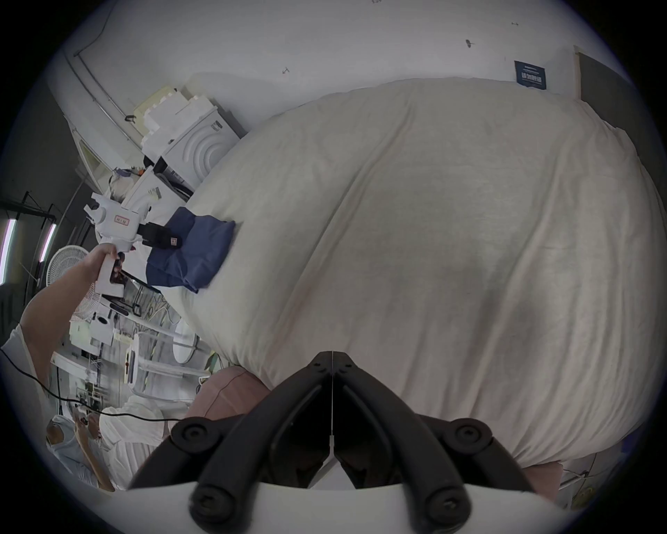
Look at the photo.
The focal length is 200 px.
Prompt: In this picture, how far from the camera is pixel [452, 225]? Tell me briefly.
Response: That's 20.6cm.

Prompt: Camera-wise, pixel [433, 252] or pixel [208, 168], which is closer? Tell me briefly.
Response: It looks like pixel [433, 252] is nearer.

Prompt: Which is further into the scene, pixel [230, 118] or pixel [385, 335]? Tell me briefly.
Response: Pixel [230, 118] sits farther back.

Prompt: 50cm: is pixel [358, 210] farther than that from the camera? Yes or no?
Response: No

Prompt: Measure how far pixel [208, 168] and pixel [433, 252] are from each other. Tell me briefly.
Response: About 141.5cm apart.

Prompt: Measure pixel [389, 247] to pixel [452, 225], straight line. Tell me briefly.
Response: Straight line: 8.3cm.

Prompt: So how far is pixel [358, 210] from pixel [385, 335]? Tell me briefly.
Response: Looks like 17.7cm.

